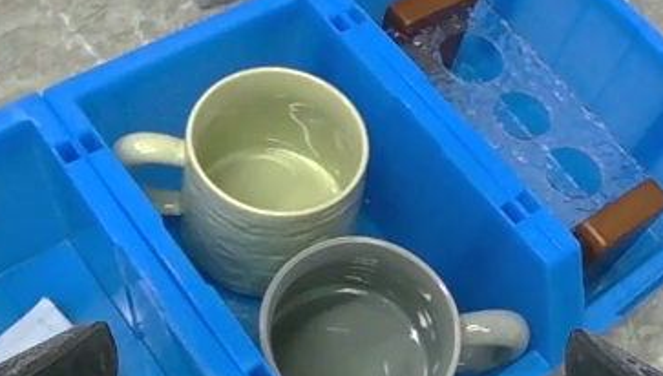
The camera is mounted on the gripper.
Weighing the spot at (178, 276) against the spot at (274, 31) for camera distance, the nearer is the spot at (178, 276).
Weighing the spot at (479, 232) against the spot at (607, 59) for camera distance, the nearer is the spot at (479, 232).
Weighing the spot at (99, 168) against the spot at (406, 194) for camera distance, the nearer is the spot at (99, 168).
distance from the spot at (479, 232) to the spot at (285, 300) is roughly 100 mm
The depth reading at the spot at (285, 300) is 374 mm.
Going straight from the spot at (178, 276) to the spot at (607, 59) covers 288 mm.
